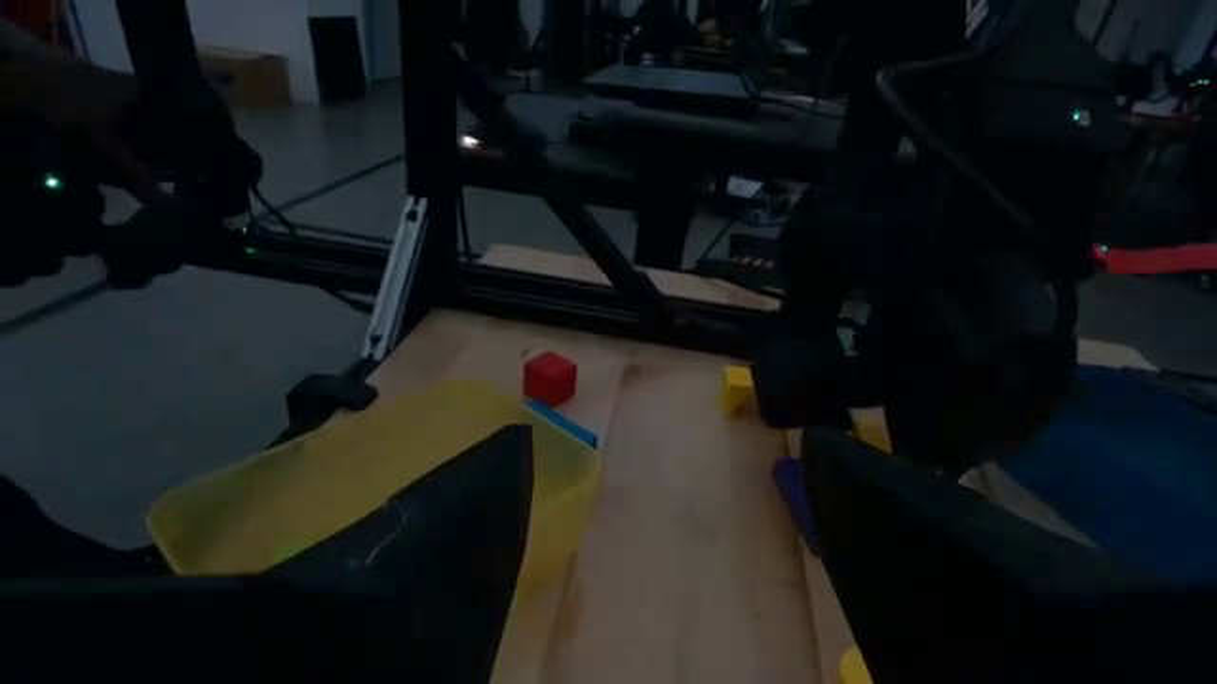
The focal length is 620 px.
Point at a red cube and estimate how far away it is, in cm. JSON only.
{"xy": [552, 373], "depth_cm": 47.4}
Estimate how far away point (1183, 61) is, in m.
3.94
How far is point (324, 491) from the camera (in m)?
0.34
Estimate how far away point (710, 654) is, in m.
0.31
